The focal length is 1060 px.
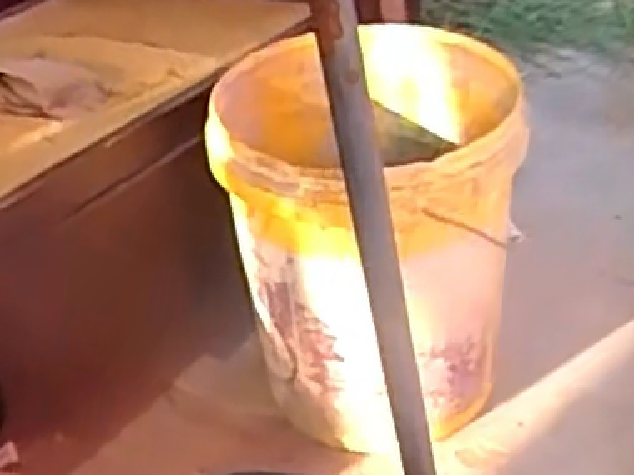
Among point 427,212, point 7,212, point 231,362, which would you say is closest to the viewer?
point 427,212

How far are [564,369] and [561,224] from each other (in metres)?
0.28

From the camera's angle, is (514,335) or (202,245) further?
(514,335)

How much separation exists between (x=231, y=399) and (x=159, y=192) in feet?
0.97

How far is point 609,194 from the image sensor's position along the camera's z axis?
5.455 ft

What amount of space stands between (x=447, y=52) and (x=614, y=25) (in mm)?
1012

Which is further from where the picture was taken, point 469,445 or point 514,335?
point 514,335

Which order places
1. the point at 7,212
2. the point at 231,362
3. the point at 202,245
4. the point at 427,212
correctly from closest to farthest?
1. the point at 427,212
2. the point at 7,212
3. the point at 202,245
4. the point at 231,362

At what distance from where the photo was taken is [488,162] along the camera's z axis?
960mm

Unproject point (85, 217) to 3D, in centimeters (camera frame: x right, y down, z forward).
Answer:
(-23.5, -2.0, 110.3)

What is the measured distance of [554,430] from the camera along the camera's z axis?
1166 mm

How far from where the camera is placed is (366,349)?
105.4cm

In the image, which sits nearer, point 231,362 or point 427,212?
point 427,212

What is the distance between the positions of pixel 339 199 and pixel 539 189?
30.66 inches

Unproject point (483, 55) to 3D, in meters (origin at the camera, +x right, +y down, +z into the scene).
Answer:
(0.173, -0.189, 1.102)

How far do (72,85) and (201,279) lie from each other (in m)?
0.27

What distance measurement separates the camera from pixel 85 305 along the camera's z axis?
1.16 metres

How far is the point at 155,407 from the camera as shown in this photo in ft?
4.26

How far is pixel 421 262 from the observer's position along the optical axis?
1014 millimetres

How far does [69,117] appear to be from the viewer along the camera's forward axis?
3.930 ft

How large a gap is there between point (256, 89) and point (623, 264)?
1.853 feet

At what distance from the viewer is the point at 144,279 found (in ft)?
3.83

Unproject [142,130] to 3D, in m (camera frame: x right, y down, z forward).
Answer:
(-0.185, -0.113, 1.150)
